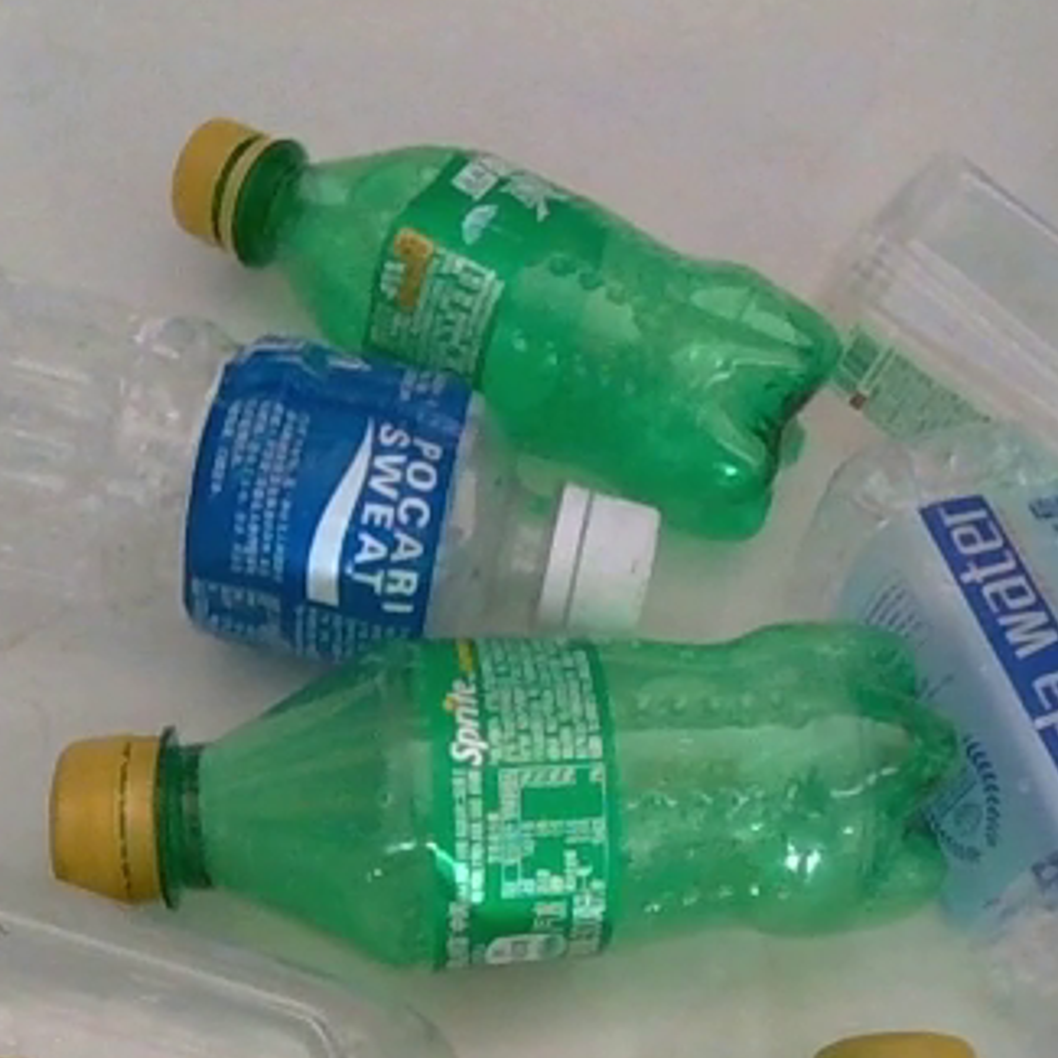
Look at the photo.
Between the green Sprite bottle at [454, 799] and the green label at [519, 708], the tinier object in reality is the green label.
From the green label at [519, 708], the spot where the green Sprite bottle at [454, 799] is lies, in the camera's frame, 10 mm to the left, 15 mm down and 8 mm back.
